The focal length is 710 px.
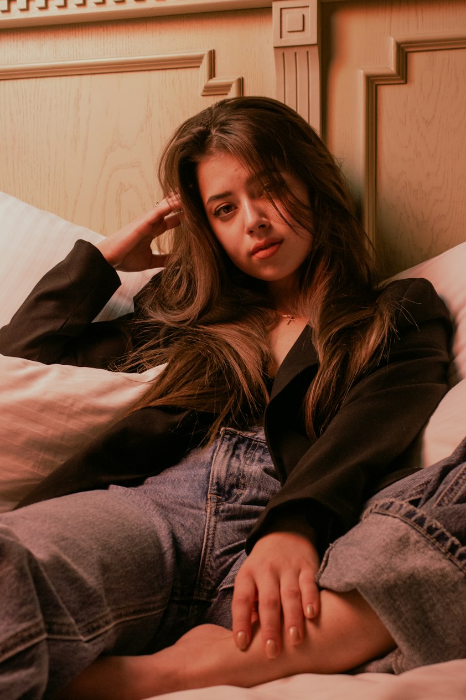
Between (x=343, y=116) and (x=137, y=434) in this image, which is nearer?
(x=137, y=434)

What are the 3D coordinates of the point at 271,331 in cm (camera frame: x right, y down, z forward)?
(7, -3, 126)

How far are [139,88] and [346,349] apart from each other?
2.56 ft

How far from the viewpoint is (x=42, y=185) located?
1546 millimetres

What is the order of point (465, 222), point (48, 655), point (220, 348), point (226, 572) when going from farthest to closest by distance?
point (465, 222) → point (220, 348) → point (226, 572) → point (48, 655)

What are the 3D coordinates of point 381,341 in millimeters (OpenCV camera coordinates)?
(216, -13, 1033)

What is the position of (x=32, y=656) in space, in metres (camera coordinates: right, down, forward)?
(-0.15, 0.23, 0.52)

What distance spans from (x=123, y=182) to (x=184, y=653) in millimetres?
1087

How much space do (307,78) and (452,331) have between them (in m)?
0.60

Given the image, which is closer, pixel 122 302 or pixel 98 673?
pixel 98 673

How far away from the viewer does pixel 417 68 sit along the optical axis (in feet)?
4.47

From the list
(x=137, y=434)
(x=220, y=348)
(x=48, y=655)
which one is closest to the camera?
(x=48, y=655)

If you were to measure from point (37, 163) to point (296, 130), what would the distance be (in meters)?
0.60

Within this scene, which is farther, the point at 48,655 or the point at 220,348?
the point at 220,348

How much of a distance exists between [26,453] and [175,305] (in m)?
0.46

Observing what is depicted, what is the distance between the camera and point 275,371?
1.15 meters

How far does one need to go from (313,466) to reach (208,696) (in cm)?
34

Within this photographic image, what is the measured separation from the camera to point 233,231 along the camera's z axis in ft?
4.01

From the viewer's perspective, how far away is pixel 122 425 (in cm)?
98

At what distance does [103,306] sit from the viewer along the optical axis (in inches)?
50.9

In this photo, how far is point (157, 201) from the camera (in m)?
1.49

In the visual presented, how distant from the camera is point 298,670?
0.64m

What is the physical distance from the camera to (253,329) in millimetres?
1224
